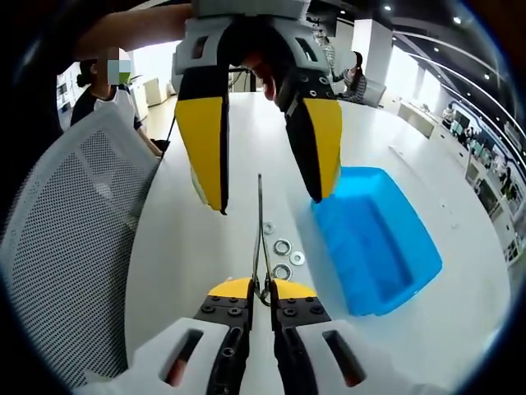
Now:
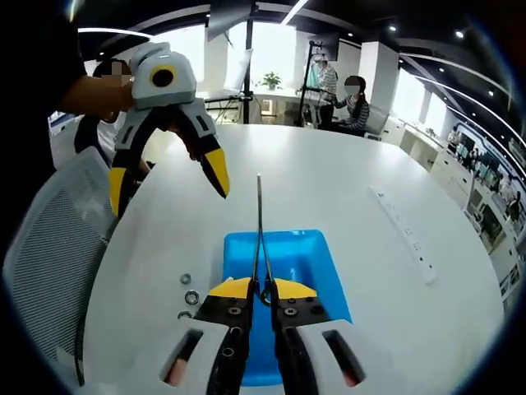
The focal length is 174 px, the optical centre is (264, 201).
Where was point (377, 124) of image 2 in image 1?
[374, 98]
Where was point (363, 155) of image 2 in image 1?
[376, 121]
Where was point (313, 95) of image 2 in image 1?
hidden
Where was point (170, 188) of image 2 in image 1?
hidden
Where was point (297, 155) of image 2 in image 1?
hidden
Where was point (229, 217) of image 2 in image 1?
[288, 166]
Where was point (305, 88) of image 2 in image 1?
hidden
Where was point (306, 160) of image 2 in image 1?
hidden
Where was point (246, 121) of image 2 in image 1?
[253, 92]
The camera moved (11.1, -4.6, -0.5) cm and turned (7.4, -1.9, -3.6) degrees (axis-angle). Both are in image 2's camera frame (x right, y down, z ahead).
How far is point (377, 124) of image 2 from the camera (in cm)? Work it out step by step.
In image 1: (374, 98)
Lens distortion: too large to triangulate
Depth ≈ 170.5 cm
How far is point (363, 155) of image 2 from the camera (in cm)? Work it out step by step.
In image 1: (376, 121)
Lens distortion: too large to triangulate
Depth ≈ 56.8 cm
